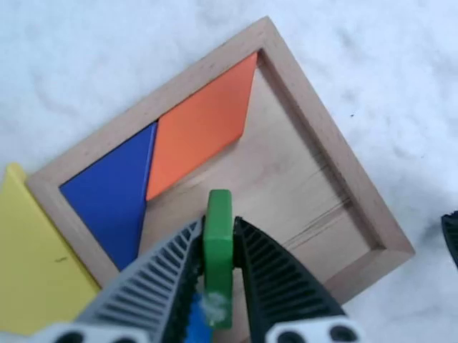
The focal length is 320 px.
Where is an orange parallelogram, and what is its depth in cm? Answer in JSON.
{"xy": [204, 126], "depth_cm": 13.7}
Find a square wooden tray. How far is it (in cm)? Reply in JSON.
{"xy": [336, 163], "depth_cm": 14.2}
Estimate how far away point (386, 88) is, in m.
0.149
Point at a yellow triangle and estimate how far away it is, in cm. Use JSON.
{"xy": [28, 264], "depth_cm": 13.2}
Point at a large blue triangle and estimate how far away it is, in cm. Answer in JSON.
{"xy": [111, 193], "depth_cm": 13.6}
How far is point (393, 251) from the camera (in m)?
0.145
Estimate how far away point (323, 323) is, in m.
0.077
